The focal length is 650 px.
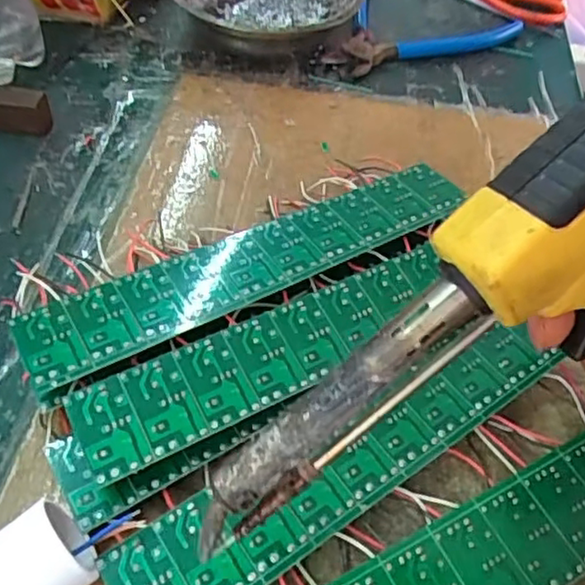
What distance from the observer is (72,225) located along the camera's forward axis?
327mm

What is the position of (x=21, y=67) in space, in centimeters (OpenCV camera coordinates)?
(-16.8, -14.0, 40.4)

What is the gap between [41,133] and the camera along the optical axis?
36.4cm

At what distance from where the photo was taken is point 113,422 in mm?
229

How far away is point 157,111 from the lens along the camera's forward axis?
1.262 ft

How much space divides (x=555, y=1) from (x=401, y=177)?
0.949 ft

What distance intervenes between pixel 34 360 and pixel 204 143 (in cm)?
17.4

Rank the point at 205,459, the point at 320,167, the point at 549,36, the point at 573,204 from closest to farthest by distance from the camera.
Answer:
the point at 573,204 → the point at 205,459 → the point at 320,167 → the point at 549,36

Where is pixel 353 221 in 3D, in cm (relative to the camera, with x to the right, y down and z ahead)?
(2.8, -3.2, 29.2)

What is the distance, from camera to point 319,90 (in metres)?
0.410

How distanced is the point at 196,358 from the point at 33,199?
0.152m

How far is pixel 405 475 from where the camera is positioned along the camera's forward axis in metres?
0.238

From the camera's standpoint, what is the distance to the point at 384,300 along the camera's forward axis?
270 millimetres

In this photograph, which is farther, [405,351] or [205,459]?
[205,459]

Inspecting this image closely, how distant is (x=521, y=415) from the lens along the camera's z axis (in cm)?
27.4

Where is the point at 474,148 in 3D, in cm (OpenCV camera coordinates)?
(10.8, -8.6, 38.0)

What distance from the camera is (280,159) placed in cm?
36.2

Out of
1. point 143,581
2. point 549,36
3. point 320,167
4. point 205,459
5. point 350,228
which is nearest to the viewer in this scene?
point 143,581

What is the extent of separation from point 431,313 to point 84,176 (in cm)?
24.3

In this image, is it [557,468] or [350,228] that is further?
[350,228]

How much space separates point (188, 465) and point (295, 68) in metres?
0.280

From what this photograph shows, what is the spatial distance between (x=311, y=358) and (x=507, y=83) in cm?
28.3
